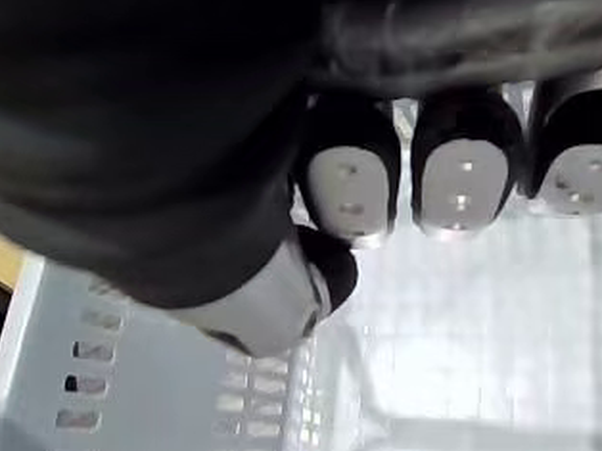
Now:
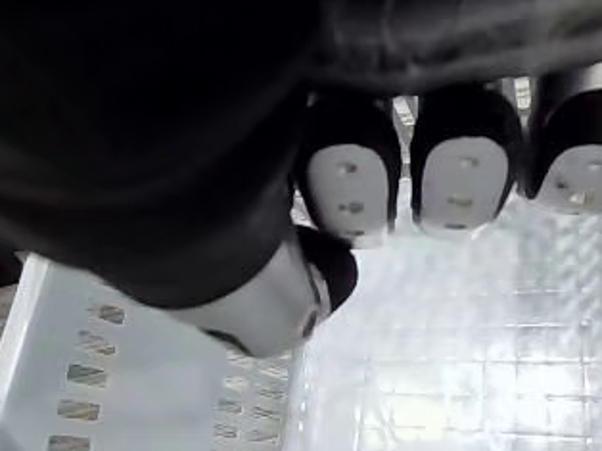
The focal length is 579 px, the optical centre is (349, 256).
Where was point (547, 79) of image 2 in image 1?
on the gripper
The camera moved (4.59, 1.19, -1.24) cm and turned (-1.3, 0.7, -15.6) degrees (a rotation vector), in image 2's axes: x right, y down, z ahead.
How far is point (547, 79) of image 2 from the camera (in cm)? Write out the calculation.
Match in image 1: it moves with the camera, so can't triangulate
Estimated depth ≈ 8.6 cm
